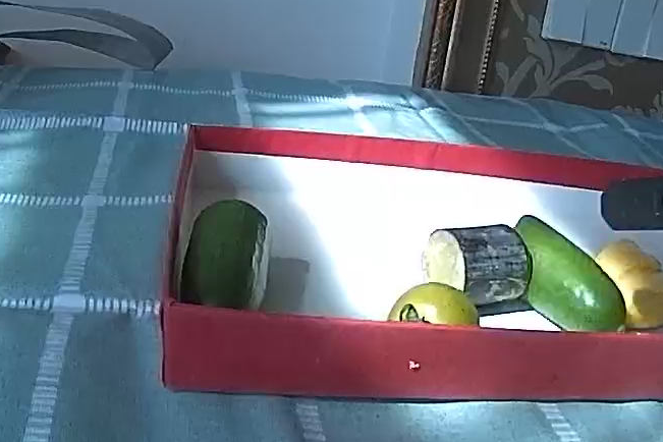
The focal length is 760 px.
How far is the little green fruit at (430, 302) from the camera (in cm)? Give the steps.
Actual size: about 2.8 cm
Edge pixels: (395, 300), (473, 306)
Apparent size = sqrt((473 - 395)^2 + (306 - 300)^2) = 78 px
Distance = focal length * actual size / apparent size = 760 * 2.8 / 78 = 27.3 cm
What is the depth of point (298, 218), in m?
0.374
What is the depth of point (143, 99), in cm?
52.1
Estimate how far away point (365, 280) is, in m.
0.333
